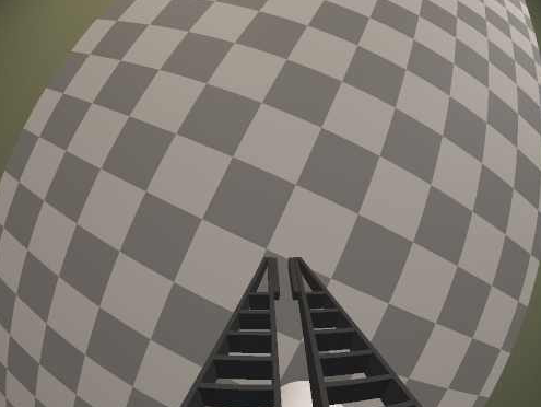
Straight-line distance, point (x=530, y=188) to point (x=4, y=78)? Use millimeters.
2064 mm
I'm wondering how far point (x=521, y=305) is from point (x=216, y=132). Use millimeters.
324 mm
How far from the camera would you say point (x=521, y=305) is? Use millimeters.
177 mm
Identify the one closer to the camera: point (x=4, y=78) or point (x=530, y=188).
point (x=530, y=188)
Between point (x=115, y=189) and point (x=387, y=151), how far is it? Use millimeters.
212 mm
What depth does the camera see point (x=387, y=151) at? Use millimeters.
198 mm
